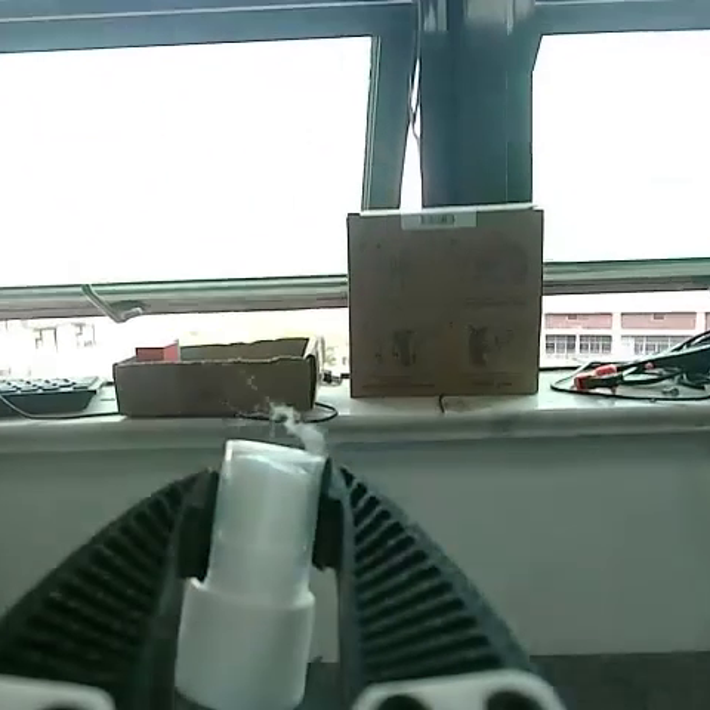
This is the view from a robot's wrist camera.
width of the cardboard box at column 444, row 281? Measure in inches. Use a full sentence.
The breadth of the cardboard box at column 444, row 281 is about 7.0 in.
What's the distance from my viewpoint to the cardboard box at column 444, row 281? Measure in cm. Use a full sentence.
The distance between the lens and the cardboard box at column 444, row 281 is 63.1 cm.
